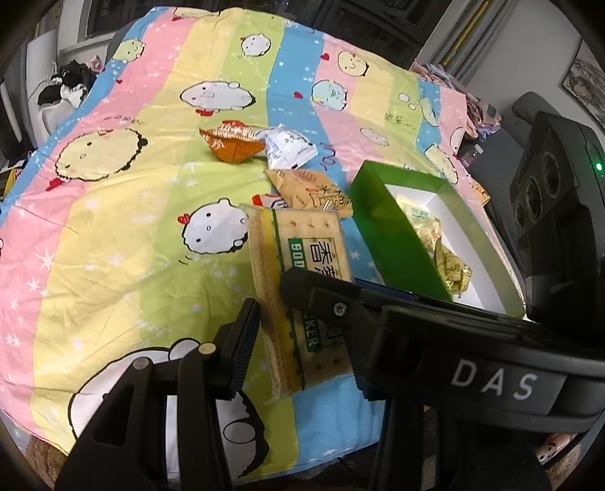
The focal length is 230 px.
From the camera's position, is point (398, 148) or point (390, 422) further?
point (398, 148)

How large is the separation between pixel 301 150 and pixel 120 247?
0.238 m

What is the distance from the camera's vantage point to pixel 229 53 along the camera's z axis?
1.281 ft

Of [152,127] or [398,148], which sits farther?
[398,148]

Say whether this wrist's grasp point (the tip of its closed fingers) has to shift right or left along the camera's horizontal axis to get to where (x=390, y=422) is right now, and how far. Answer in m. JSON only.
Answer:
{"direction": "right", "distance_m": 0.024}

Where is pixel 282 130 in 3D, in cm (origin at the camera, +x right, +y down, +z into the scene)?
(-2.6, -15.0, 27.3)

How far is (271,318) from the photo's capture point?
0.108m

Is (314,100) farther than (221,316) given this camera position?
Yes

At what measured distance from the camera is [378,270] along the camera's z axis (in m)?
0.258

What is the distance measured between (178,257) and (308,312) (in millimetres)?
149

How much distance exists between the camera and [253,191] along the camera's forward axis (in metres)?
0.265

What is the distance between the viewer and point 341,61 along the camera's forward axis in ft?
1.617

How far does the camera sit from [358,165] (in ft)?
1.266

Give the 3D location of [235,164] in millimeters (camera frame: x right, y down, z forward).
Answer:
(-89, -109, 282)

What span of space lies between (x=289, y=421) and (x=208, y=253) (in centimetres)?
16.1

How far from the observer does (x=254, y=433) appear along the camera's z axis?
0.125 metres

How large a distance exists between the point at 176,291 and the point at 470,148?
38.56 inches

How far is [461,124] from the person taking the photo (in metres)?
0.612

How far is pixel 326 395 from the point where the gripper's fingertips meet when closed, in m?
0.093

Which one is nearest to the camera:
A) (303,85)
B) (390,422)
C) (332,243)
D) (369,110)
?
(390,422)

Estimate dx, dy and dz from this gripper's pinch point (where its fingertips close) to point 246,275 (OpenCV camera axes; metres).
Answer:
(-0.050, -0.009, 0.073)

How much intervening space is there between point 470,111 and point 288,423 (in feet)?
3.323

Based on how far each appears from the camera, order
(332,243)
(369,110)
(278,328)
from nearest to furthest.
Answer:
(278,328)
(332,243)
(369,110)

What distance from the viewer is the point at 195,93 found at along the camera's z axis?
0.366 meters

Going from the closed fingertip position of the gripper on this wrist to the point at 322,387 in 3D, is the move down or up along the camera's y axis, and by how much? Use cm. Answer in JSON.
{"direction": "down", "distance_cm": 7.9}

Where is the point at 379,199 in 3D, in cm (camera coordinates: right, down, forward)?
(8.6, -5.4, 24.8)

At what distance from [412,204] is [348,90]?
0.429 meters
